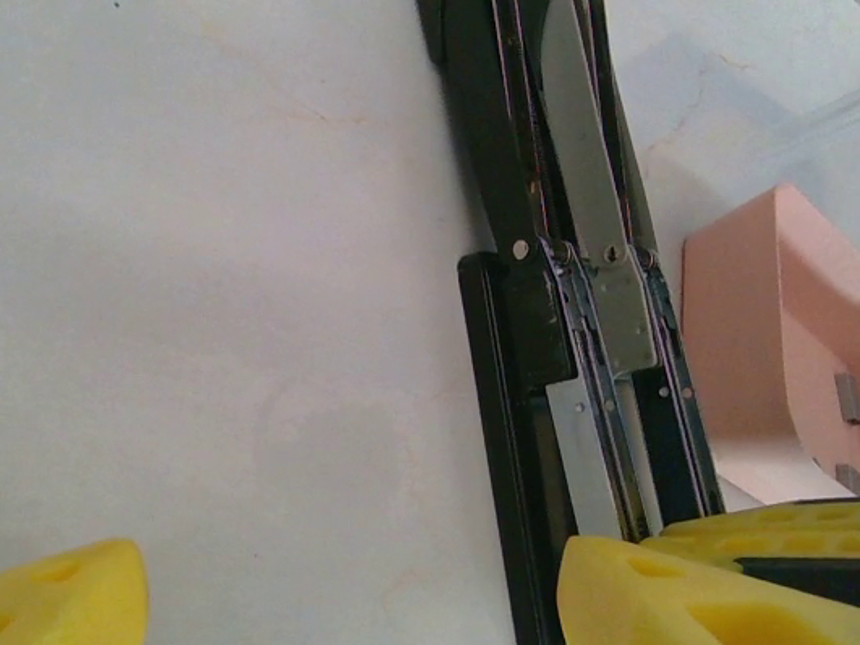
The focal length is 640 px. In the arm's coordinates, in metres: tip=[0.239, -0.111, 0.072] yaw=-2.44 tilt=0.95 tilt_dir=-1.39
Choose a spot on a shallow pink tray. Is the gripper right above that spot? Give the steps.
Shallow pink tray: pixel (771, 273)
Going straight down, the gripper lands at: (199, 566)
Gap right in the image: about 0.206 m
Gap up in the image: about 0.103 m
Image right, in the arm's axes = (cos(yaw), sin(yaw)) = (cos(-2.44), sin(-2.44)) = (-0.764, -0.645)
Image up, in the arm's axes = (-sin(yaw), cos(yaw)) = (0.645, -0.764)
Move = gap right * image right + gap up * image up = 0.206 * (-0.764, -0.645) + 0.103 * (0.645, -0.764) = (-0.091, -0.212) m
Goal = tip + move = (0.239, -0.111) + (-0.091, -0.212) = (0.148, -0.323) m
Length of the move = sqrt((-0.091)^2 + (-0.212)^2) = 0.231 m
Lined up (within 0.02 m)? 0.231 >= 0.02, so no
